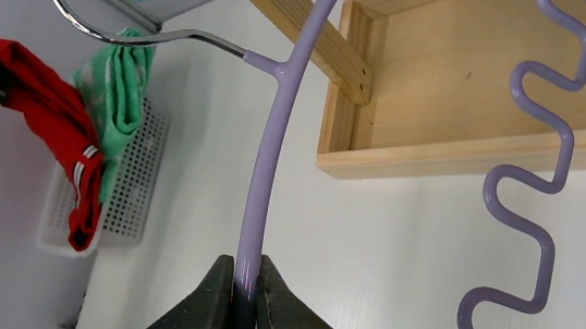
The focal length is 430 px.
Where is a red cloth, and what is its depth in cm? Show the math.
Location: (52, 107)
Endpoints: (6, 40), (99, 215)
Span in the image = sqrt((99 - 6)^2 + (215 - 40)^2) = 198 px
Real span ≈ 27.9 cm
Depth = focal length * real span / span in the image = 430 * 27.9 / 198 = 60.6 cm
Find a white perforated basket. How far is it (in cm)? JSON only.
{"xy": [122, 215], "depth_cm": 73.7}
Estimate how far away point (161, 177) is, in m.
0.80
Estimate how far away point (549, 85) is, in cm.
39.8
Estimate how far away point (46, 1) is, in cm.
86.9
